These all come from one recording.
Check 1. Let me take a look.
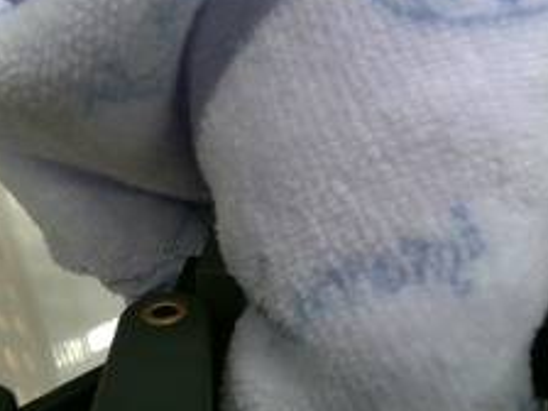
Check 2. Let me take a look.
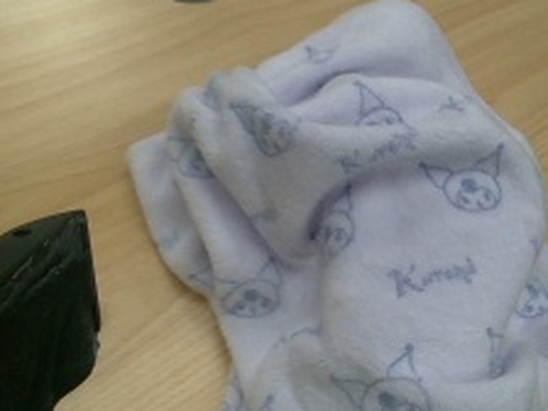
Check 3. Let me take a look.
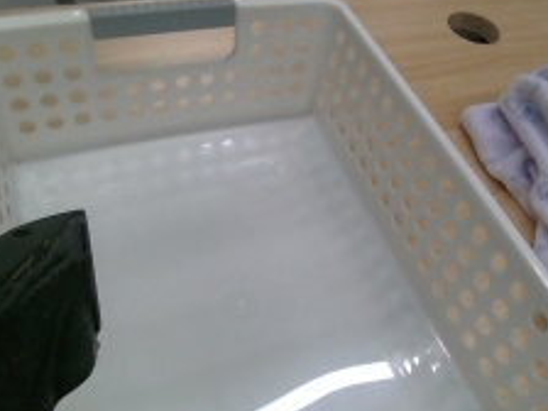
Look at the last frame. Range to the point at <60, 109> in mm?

Around 303 millimetres.

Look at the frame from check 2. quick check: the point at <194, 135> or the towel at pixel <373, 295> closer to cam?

The towel at pixel <373, 295>.

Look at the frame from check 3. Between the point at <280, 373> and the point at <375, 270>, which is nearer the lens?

The point at <280, 373>.

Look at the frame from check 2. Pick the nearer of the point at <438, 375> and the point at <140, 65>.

The point at <438, 375>.

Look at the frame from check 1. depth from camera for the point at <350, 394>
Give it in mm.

Around 60 millimetres.

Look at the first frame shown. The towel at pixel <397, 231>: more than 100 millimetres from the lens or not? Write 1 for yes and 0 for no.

0

